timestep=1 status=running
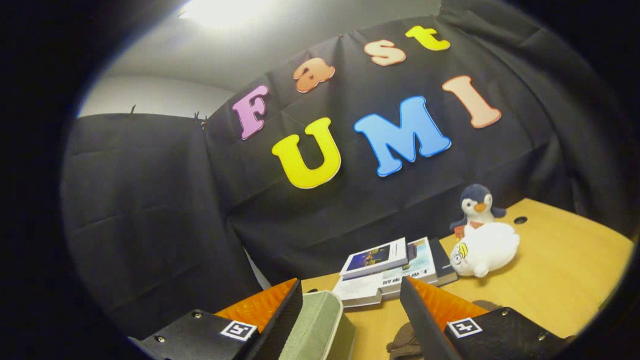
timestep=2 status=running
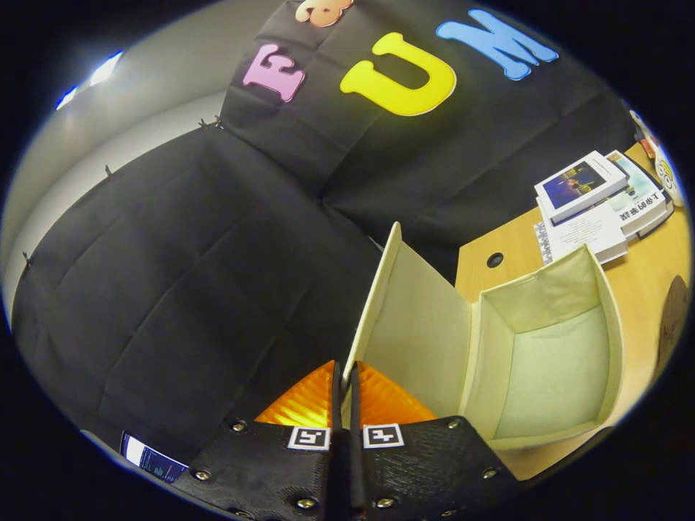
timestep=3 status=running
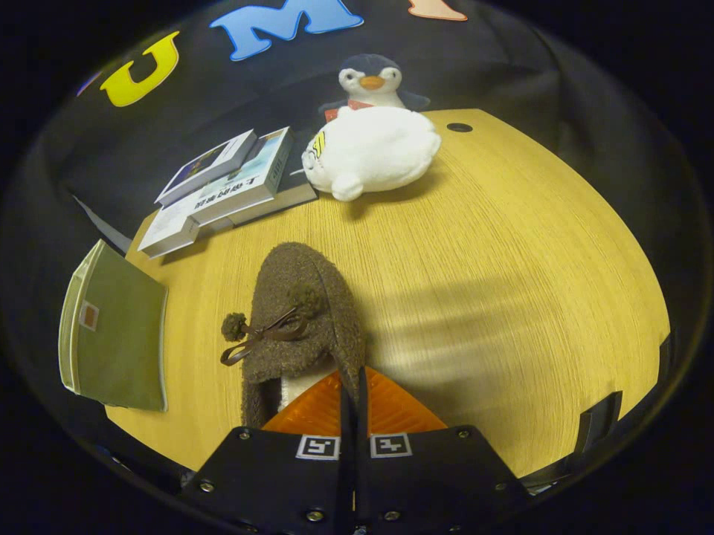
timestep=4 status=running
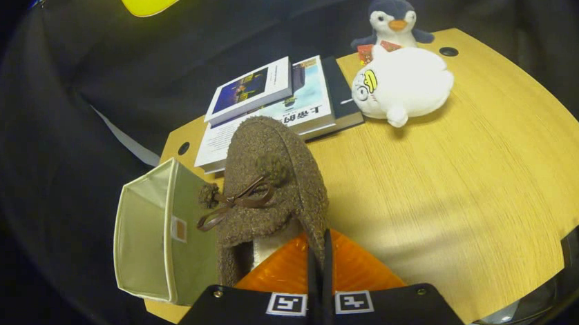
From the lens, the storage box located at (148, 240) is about 16 in away.
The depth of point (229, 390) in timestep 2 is 21 in.
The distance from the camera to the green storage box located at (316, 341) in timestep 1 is 9 in.
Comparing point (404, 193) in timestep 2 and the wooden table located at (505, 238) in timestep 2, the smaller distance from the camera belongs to the wooden table located at (505, 238) in timestep 2.
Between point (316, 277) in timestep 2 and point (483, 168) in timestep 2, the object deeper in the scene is point (316, 277) in timestep 2.
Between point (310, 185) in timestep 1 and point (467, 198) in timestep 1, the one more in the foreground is point (467, 198) in timestep 1.
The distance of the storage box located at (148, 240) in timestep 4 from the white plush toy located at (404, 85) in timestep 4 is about 24 in.
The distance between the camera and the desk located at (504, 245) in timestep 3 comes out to 9 in.
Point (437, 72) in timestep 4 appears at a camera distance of 12 in.
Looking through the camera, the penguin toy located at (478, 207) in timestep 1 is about 17 in away.
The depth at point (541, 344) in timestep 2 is 11 in.
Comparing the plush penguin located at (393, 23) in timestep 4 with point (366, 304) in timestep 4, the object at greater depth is the plush penguin located at (393, 23) in timestep 4.
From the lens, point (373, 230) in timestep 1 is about 34 in away.
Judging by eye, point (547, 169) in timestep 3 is 11 in from the camera.
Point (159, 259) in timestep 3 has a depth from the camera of 16 in.
